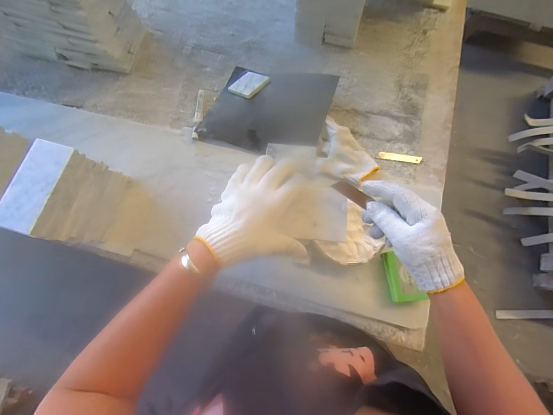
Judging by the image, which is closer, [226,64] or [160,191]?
[160,191]

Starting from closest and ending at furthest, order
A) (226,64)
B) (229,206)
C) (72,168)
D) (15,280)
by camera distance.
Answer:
(229,206)
(72,168)
(226,64)
(15,280)

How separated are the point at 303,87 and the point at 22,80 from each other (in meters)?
0.75

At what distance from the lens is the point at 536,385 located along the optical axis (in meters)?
1.15

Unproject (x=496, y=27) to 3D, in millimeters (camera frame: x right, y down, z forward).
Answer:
(1306, -1066, 1511)

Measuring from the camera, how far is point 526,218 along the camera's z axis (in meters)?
1.35

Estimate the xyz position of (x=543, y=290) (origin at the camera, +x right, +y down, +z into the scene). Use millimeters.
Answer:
(1388, 432, 1323)

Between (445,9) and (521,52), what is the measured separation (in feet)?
4.34

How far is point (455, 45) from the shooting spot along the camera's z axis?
2.163ft

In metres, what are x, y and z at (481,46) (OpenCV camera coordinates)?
(1.285, -1.010, 1.597)

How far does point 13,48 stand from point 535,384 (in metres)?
2.30

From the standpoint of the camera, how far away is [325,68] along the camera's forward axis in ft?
2.12

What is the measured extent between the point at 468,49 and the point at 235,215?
211.5 centimetres

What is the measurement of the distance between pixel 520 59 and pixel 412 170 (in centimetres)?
166.5

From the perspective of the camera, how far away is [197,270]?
28.2 cm

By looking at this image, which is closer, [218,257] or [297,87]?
[218,257]

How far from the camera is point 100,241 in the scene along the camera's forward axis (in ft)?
1.79

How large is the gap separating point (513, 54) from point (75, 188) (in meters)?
2.25

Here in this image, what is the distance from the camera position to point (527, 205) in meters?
1.35

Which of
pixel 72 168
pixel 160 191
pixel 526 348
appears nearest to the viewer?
pixel 72 168

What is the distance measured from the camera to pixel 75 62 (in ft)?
2.19

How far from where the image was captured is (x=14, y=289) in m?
1.50
